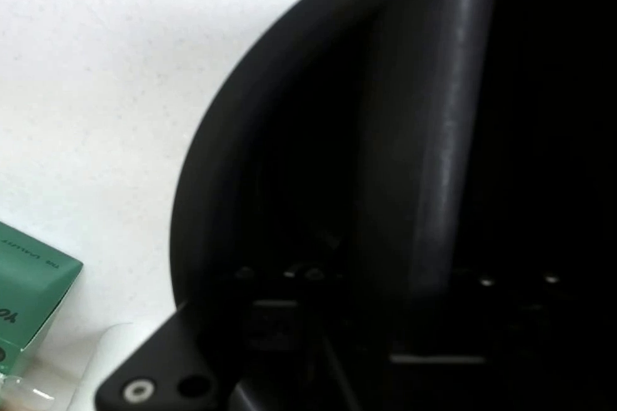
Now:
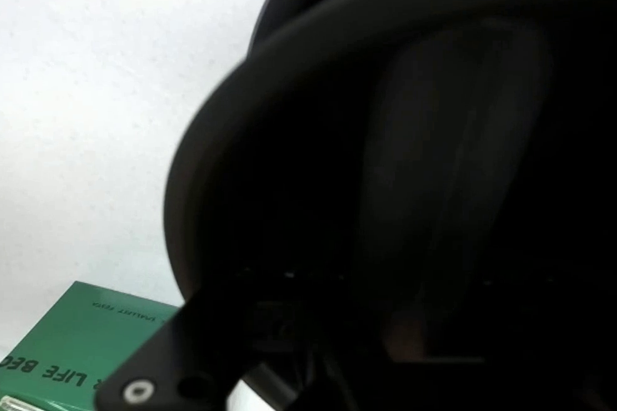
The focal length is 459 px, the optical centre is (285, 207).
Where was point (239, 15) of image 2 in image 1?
[220, 13]
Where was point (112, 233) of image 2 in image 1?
[20, 163]
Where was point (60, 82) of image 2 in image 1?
[25, 3]
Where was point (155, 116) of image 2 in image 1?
[111, 68]
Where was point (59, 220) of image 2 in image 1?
out of view
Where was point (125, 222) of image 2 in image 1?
[39, 155]
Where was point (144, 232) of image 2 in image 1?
[56, 170]
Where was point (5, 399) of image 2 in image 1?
out of view
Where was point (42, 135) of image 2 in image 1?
out of view
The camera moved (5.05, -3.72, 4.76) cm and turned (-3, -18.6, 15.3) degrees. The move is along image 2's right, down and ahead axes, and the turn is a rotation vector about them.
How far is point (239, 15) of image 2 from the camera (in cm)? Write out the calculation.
In image 1: (220, 13)
Lens distortion: small
Without the rotation = (220, 13) rotated by (3, 18.6, -15.3) degrees = (316, -9)
Disparity in x = 316 - 239 = 77 px
Pixels from centre = 316 - 285 = 31 px
Depth = (focal length * move right - pixels from centre * move ahead) / disparity = (459 * 5.05 - 31 * 4.76) / 77 = (2317.95 - 147.56) / 77 = 2170.39 / 77 = 28.2 cm
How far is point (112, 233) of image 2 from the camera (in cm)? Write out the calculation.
In image 1: (20, 163)
Lens distortion: small
Without the rotation = (20, 163) rotated by (3, 18.6, -15.3) degrees = (186, 190)
Disparity in x = 186 - 112 = 74 px
Pixels from centre = 186 - 285 = -99 px
Depth = (focal length * move right - pixels from centre * move ahead) / disparity = (459 * 5.05 - (-99) * 4.76) / 74 = (2317.95 - (-471.24)) / 74 = 2789.19 / 74 = 37.7 cm
